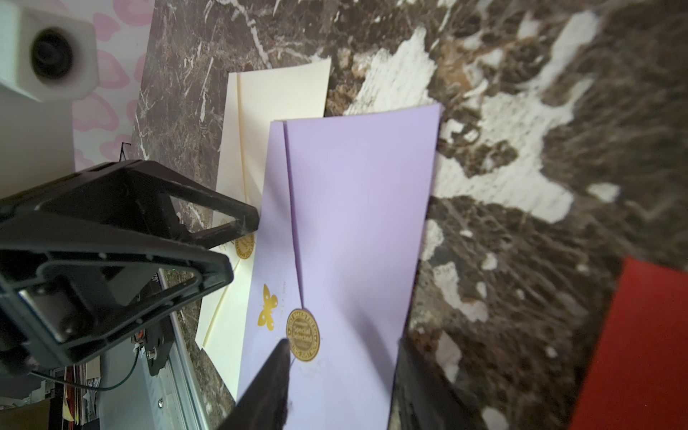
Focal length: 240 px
To line the gripper up with the envelope near [349, 167], it should move 0.3 cm to the right and 5.5 cm up.
Taken left-right from the claw, the round gold seal near [302, 327] is located 2.3 cm to the left.
Along the tool axis, the round gold seal near [302, 327] sits beyond the tool tip by 3.1 cm.
